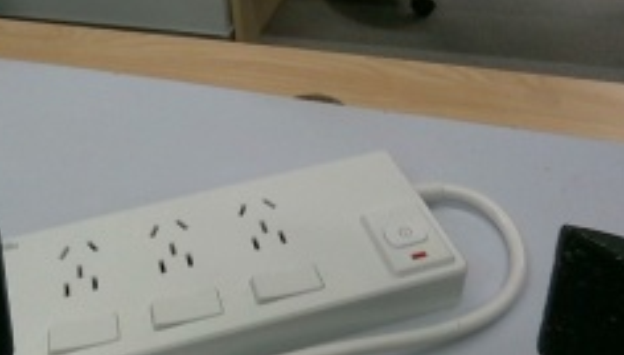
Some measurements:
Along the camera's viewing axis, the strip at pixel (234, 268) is 25.2 cm out.
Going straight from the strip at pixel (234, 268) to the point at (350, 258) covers 5.1 cm.
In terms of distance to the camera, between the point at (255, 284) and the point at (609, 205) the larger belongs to the point at (609, 205).
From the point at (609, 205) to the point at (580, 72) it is 135.4 cm.
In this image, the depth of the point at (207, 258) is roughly 25.6 cm.
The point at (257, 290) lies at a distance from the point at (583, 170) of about 19.8 cm.
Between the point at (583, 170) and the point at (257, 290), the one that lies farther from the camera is the point at (583, 170).
